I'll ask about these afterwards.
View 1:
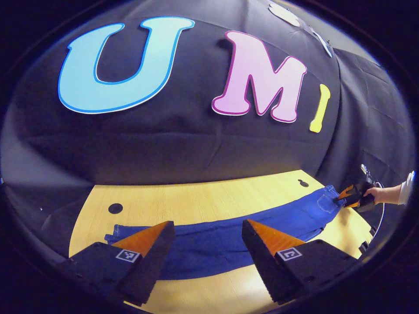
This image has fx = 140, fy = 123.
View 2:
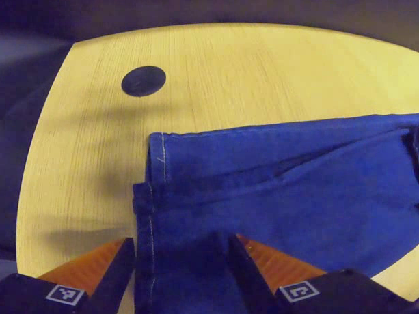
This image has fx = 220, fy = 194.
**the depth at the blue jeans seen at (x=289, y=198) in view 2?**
I'd estimate 186 mm.

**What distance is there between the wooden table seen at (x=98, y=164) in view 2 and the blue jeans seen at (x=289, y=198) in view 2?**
Best guess: 187 mm.

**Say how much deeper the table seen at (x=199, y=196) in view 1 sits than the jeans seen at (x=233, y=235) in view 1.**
My estimate is 156 mm.

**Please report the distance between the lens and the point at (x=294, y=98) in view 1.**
About 387 mm from the camera.

